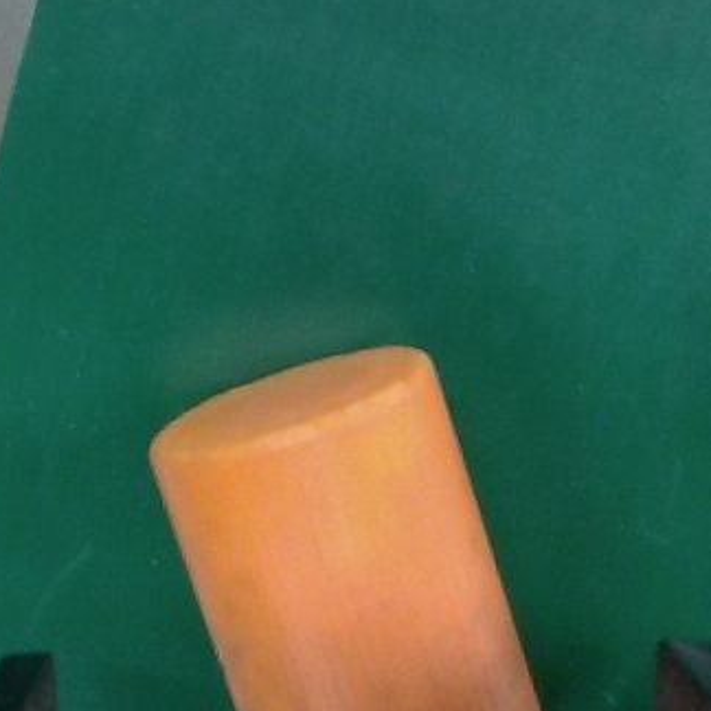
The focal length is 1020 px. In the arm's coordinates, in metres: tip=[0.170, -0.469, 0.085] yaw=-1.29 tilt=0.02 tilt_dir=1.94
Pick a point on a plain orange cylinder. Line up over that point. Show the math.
Plain orange cylinder: pixel (347, 593)
Spot straight below the gripper: (349, 674)
Gap right in the image: about 0.000 m
Gap up in the image: about 0.018 m
Image right, in the arm's axes = (cos(yaw), sin(yaw)) = (cos(-1.29), sin(-1.29)) = (0.277, -0.961)
Image up, in the arm's axes = (-sin(yaw), cos(yaw)) = (0.961, 0.277)
Move = gap right * image right + gap up * image up = 0.000 * (0.277, -0.961) + 0.018 * (0.961, 0.277) = (0.017, 0.005) m
Target = tip + move = (0.170, -0.469) + (0.017, 0.005) = (0.187, -0.464) m
Length of the move = sqrt(0.017^2 + 0.005^2) = 0.018 m
Lined up to begin with (within 0.02 m)? 0.018 < 0.02, so yes
